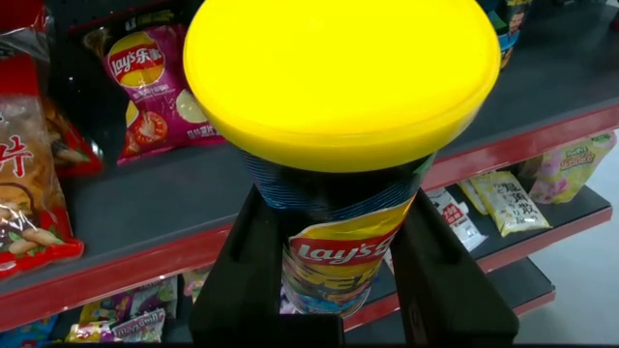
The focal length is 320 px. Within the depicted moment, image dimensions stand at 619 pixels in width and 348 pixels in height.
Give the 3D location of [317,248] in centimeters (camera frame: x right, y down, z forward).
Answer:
(0.2, 1.9, 8.7)

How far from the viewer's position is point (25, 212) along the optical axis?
1.098 feet

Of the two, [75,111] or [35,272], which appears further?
[75,111]

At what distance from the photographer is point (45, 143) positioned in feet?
1.278

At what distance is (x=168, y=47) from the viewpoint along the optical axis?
1.434ft

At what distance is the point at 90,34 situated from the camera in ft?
1.428

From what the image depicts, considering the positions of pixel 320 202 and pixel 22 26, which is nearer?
pixel 320 202

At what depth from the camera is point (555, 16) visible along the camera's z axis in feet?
2.280

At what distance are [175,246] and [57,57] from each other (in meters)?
0.368

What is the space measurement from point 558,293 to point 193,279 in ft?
4.370

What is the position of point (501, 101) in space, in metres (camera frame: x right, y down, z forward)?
(0.290, -0.117, 0.472)

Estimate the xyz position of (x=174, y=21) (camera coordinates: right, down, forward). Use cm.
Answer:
(-19.4, -22.5, 44.4)

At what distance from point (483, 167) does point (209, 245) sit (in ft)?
1.199

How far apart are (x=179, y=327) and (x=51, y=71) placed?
0.547m

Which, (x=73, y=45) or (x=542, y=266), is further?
(x=542, y=266)

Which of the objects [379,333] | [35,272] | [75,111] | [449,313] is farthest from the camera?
[379,333]

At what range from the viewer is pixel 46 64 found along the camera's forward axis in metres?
0.433

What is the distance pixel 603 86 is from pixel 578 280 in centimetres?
112.0

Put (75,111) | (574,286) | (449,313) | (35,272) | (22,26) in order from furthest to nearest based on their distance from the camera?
(574,286) > (75,111) > (22,26) > (35,272) > (449,313)

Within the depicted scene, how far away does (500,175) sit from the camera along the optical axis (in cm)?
89.0

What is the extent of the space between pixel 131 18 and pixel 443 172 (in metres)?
0.475

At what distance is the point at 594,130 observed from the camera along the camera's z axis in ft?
1.485

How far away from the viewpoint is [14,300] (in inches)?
12.78
